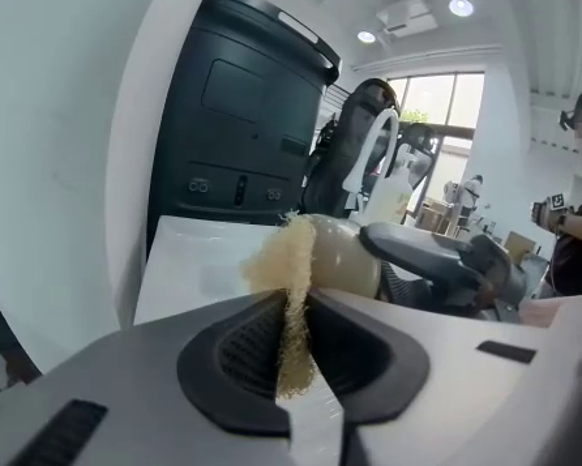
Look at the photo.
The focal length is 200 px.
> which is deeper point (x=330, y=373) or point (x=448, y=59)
Point (x=448, y=59).
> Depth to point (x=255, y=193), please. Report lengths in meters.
0.560 m.
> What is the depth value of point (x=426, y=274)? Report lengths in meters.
0.133 m.
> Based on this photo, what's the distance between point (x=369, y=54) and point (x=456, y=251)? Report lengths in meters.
7.318 m.
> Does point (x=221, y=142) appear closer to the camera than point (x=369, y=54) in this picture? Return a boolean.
True
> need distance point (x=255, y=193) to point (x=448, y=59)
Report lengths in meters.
6.189 m.
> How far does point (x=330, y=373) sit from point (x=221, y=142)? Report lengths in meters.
0.488 m.
